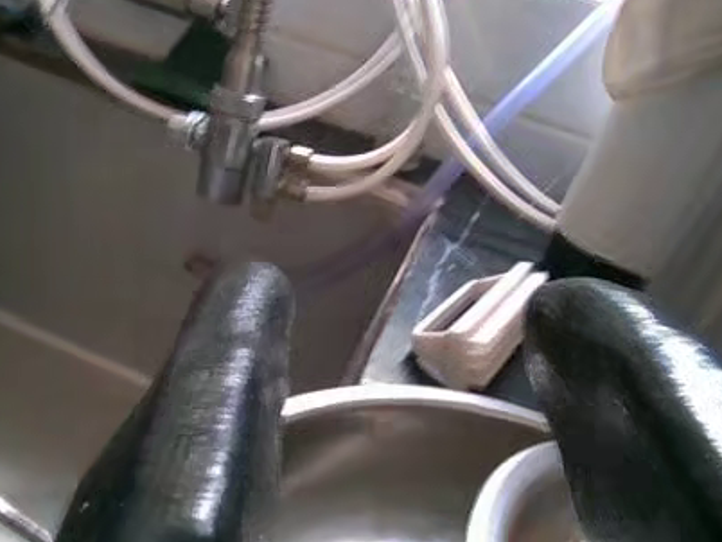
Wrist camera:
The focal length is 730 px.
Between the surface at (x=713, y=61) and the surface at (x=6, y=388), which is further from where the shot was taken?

The surface at (x=6, y=388) is farther.

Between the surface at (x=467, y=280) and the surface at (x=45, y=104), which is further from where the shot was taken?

The surface at (x=45, y=104) is farther.

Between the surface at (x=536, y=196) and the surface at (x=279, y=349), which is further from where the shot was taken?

The surface at (x=536, y=196) is farther.

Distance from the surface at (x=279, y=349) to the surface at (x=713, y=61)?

approx 278 mm

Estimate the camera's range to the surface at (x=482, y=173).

391 mm or so.

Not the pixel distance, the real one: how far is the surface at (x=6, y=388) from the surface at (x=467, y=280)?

Around 374 mm.

